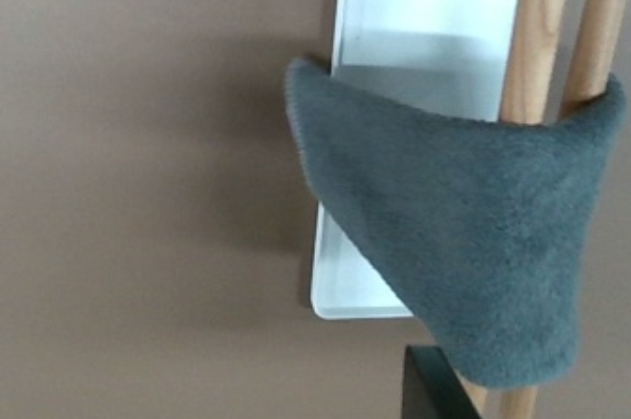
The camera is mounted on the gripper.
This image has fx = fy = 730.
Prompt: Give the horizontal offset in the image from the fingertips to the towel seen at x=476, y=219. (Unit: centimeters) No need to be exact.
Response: 10 cm to the right

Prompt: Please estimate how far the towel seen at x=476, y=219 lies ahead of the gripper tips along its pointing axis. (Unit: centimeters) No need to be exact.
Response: 10 cm

